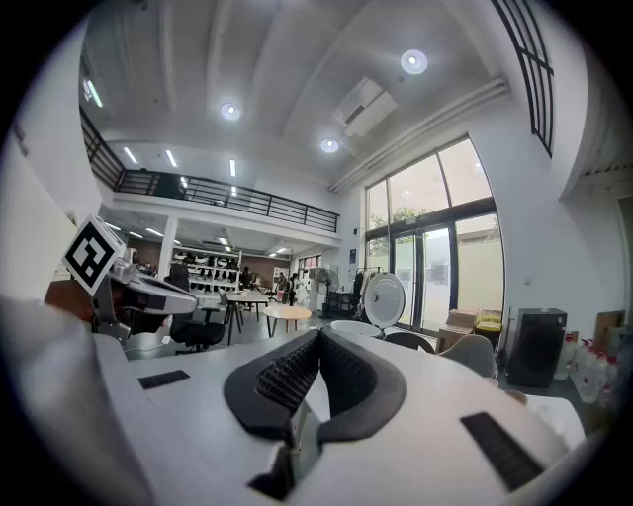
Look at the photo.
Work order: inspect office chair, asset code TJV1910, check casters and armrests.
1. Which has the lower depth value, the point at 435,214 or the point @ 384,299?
The point @ 384,299 is in front.
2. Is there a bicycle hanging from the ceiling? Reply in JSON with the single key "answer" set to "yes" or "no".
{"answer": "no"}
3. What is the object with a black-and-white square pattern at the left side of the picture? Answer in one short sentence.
It is a square fiducial marker.
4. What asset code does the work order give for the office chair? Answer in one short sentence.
The asset code is TJV1910.
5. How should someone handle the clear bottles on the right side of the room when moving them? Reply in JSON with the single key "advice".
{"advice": "Check that the caps are closed, then hold each bottle upright around its body without squeezing it."}
